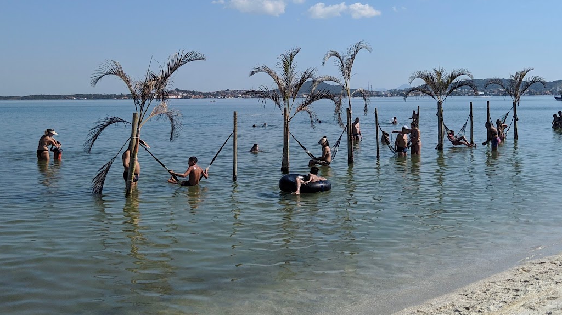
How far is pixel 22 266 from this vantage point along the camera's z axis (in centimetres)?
862

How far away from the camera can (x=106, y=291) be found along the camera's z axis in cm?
745

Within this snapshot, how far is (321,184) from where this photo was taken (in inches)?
577

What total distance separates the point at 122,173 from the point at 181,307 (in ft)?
42.7

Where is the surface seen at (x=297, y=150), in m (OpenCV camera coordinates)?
(0.88, -0.36, 26.73)

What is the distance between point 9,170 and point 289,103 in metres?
11.8

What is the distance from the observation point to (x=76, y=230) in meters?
10.9

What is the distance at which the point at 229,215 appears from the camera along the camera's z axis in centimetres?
1209

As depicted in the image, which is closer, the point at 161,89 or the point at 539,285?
the point at 539,285

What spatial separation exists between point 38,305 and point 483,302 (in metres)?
5.70

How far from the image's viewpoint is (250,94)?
17.6 meters

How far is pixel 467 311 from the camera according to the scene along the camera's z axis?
584 centimetres

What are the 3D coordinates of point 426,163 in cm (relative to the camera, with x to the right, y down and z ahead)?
(608, 25, 2081)

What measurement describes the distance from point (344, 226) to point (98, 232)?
506 centimetres

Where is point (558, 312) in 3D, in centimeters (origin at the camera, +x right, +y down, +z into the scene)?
(300, 168, 541)

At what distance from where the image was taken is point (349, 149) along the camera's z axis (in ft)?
68.5

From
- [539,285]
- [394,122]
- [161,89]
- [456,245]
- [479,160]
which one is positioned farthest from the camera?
[394,122]

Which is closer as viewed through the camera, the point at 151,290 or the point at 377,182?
the point at 151,290

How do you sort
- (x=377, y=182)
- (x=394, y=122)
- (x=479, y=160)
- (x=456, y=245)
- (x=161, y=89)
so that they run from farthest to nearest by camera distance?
(x=394, y=122)
(x=479, y=160)
(x=377, y=182)
(x=161, y=89)
(x=456, y=245)

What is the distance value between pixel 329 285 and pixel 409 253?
206 centimetres

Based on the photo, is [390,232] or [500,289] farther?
[390,232]

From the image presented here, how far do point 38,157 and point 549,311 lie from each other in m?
22.0

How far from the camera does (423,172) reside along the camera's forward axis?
18.2 metres
